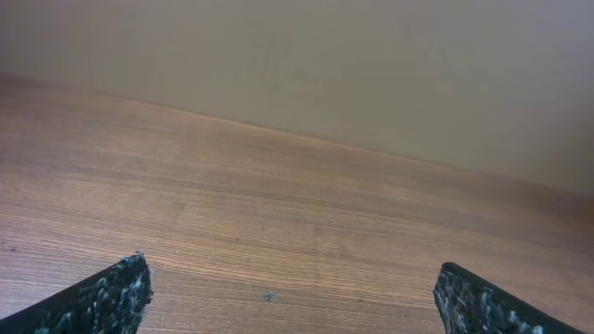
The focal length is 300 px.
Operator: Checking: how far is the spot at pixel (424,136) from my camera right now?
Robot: Looks like 25 in.
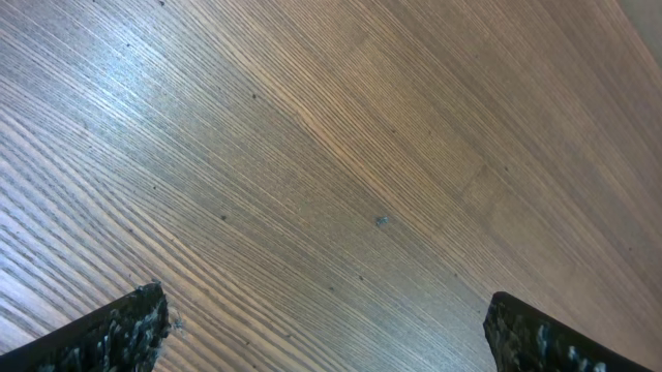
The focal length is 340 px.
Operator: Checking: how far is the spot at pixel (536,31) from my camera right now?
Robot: Looks like 14 in.
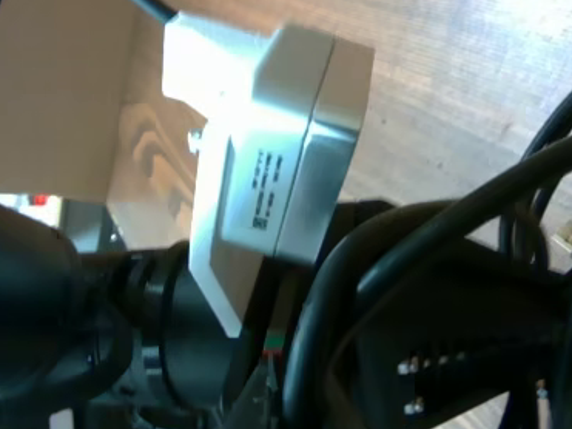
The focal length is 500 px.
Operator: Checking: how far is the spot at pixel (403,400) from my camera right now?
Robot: Looks like 6 in.
